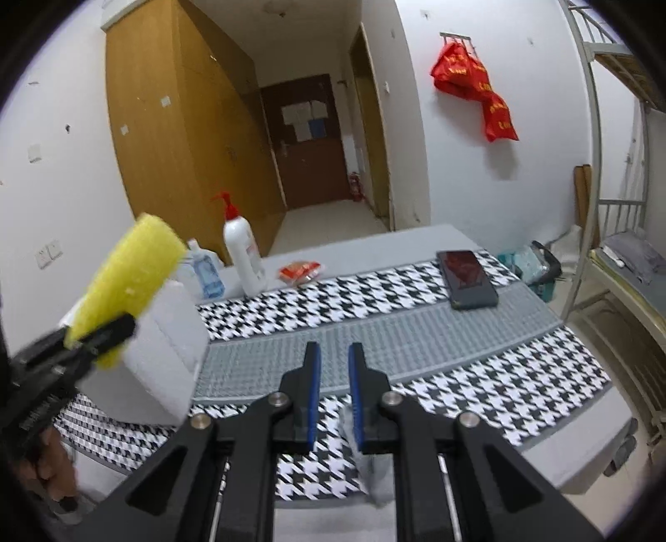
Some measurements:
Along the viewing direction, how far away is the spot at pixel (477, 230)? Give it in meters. 1.379 meters.
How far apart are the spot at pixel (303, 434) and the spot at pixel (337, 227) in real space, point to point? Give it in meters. 2.915 meters.
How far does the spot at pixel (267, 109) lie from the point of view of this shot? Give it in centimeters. 302.3 centimeters.
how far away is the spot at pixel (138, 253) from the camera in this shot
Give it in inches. 5.1 inches.
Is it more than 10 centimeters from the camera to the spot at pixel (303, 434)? Nope.
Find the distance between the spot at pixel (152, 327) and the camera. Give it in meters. 0.220 meters.
